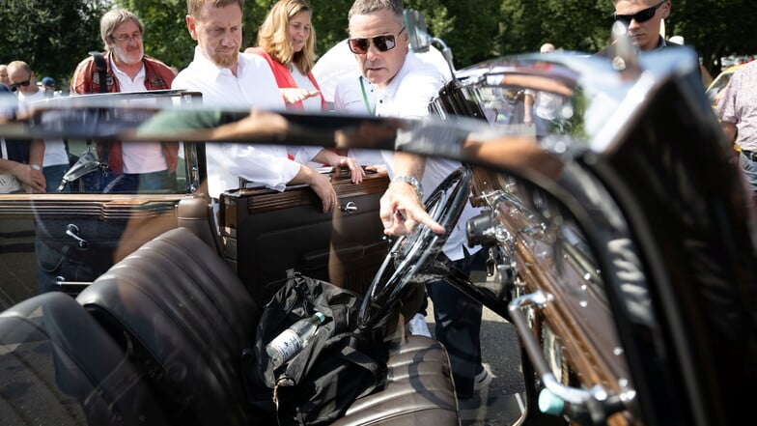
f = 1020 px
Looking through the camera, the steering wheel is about 2.25 m away.
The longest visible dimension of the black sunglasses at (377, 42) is 0.15 m.
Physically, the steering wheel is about 0.44 m in length.
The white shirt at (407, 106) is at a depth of 2.54 m.
